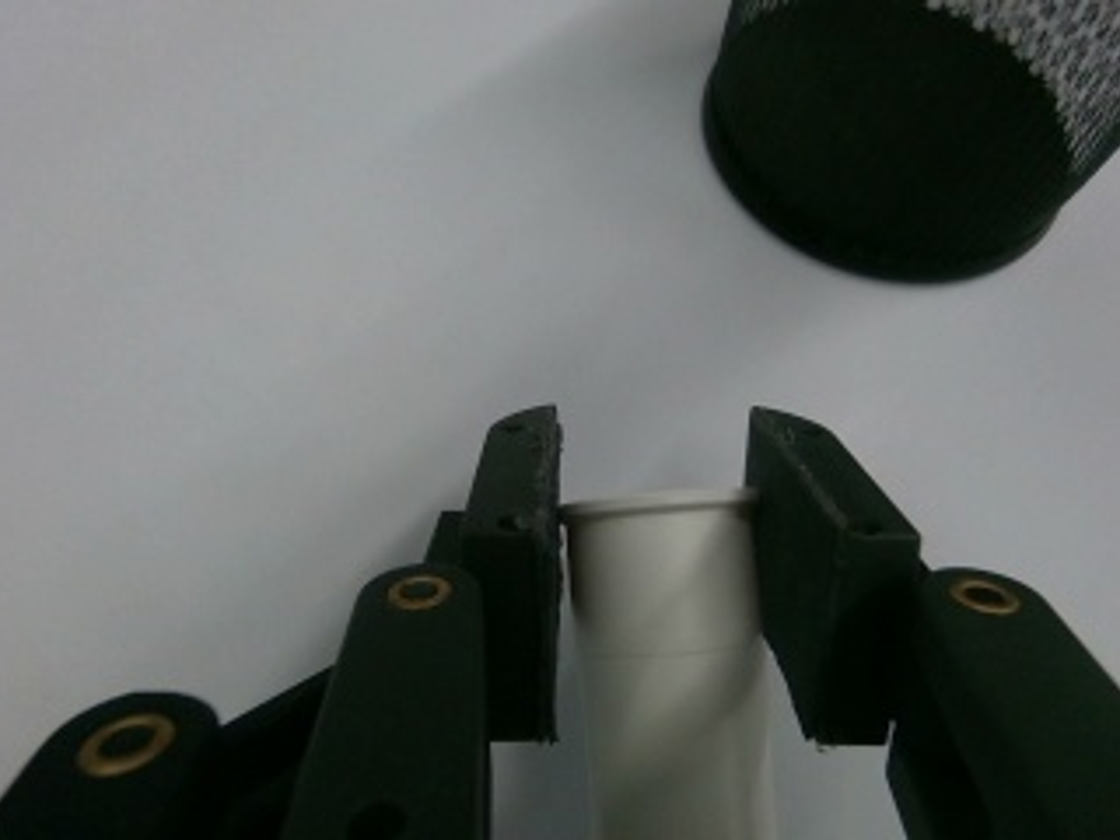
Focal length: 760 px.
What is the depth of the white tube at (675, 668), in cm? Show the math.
Real span ≈ 2.1 cm
Edge pixels: (585, 677), (763, 661)
Apparent span = √((763 − 585)² + (677 − 661)²) = 179 px
Distance from the camera = focal length × real span ÷ apparent span = 760 × 2.1 ÷ 179 = 8.9 cm
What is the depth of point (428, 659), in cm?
6.2
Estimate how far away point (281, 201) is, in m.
0.16
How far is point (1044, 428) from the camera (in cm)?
14.6
